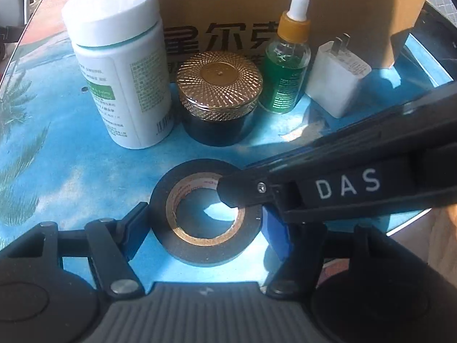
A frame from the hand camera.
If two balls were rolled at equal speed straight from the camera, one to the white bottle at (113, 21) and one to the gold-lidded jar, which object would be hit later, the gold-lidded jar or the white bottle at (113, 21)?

the gold-lidded jar

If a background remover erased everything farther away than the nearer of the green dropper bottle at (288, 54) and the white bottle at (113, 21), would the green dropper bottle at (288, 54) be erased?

yes

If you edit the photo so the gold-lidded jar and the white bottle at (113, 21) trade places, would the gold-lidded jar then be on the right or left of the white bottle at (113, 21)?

left

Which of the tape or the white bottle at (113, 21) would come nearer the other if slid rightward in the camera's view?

the white bottle

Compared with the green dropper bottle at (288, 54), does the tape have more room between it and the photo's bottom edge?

no

